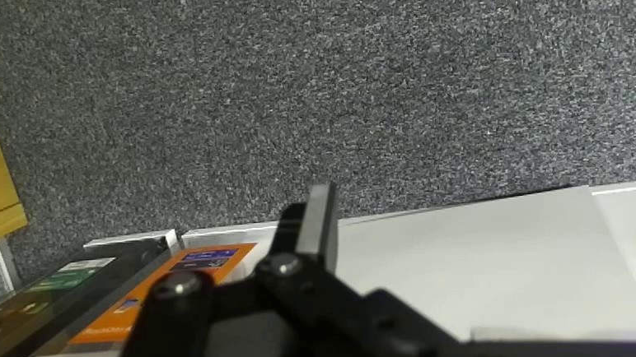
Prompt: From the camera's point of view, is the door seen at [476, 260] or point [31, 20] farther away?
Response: Point [31, 20]

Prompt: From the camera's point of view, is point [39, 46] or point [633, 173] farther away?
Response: Point [39, 46]

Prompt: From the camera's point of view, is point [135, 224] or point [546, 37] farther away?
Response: Point [135, 224]

